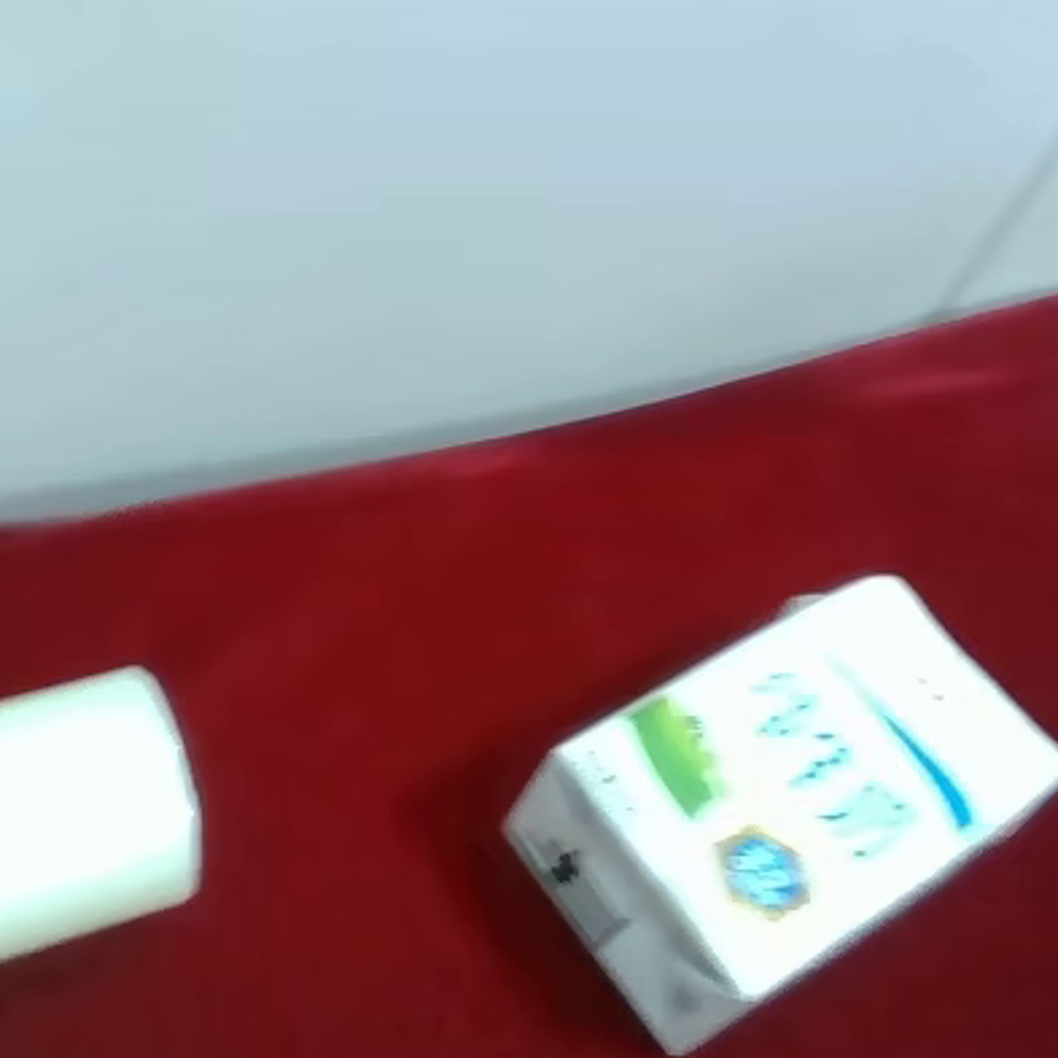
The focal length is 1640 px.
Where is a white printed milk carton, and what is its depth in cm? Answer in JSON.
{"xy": [752, 814], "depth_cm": 34.4}
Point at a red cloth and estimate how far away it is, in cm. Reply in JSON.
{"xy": [370, 1024], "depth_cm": 34.4}
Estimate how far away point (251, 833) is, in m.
0.361
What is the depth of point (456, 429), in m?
0.453
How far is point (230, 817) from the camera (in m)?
0.362
